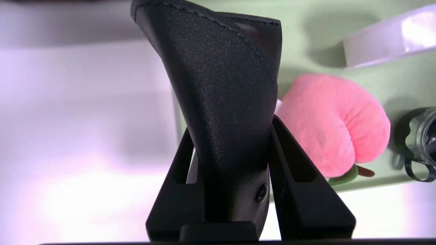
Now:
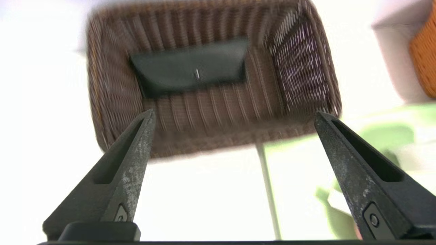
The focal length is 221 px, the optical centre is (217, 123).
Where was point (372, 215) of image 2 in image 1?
on the gripper
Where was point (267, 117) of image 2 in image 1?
out of view
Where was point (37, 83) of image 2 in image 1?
out of view
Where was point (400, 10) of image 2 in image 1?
out of view
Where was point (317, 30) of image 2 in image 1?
out of view
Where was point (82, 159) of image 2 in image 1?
out of view
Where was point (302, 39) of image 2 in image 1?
out of view
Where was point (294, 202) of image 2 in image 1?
hidden
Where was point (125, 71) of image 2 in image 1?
out of view
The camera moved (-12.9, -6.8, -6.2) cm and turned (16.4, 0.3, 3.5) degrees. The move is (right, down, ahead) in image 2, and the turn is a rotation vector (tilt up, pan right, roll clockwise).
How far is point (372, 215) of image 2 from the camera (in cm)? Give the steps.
Match in image 1: it moves with the camera, so can't triangulate
Depth ~ 7.6 cm
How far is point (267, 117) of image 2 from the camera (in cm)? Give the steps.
Match in image 1: out of view, so can't triangulate
Depth ~ 35.5 cm
